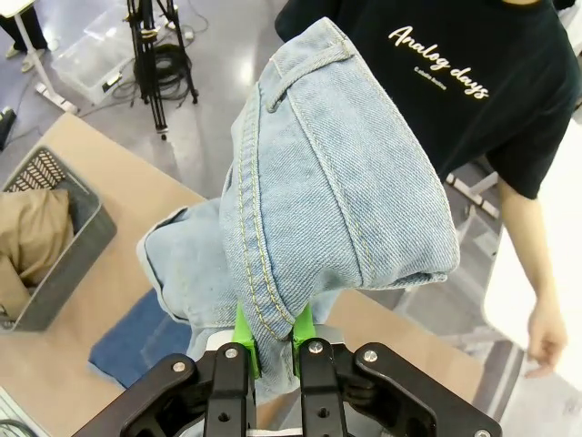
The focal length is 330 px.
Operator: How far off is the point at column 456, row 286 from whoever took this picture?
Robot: Roughly 1.588 meters.
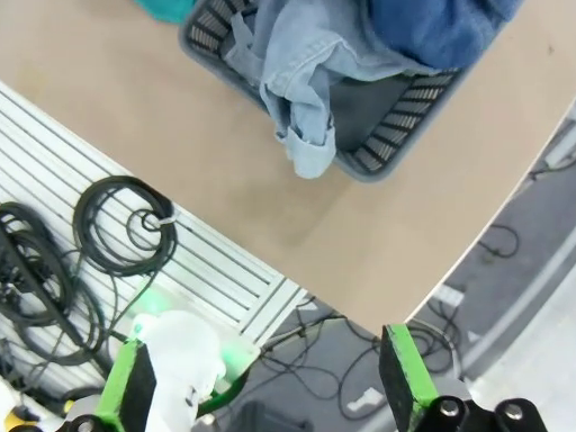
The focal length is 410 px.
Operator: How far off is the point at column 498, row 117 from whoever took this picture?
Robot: Roughly 0.455 meters.
